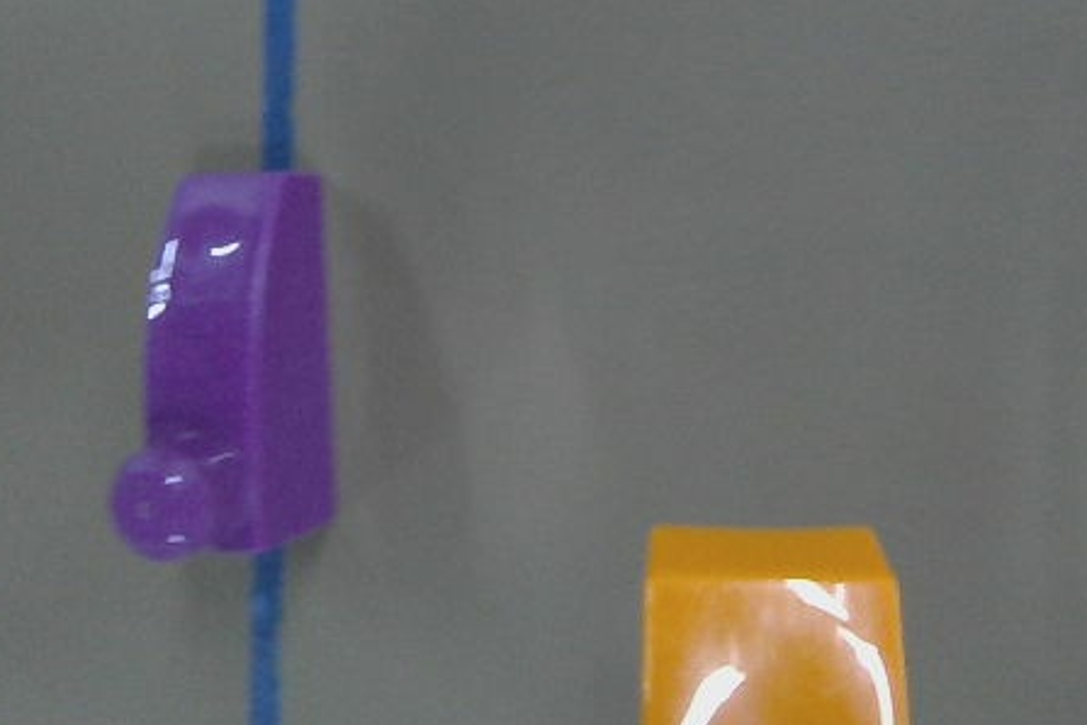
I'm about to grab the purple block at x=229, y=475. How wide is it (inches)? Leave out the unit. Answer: 1.8
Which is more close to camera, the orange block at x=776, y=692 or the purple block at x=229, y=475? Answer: orange block
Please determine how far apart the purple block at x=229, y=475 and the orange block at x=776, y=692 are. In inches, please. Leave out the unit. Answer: 7.3
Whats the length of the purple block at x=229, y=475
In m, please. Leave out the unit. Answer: 0.095
